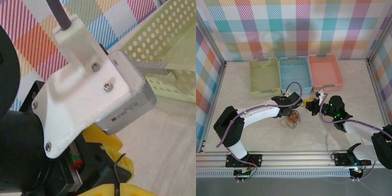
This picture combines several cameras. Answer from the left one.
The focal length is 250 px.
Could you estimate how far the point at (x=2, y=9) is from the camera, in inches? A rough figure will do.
25 in
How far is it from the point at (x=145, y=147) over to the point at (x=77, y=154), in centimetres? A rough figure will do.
21 cm
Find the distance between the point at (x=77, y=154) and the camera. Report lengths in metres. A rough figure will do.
0.17 m
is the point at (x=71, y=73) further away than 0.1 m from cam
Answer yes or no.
yes
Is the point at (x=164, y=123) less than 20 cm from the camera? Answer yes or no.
no
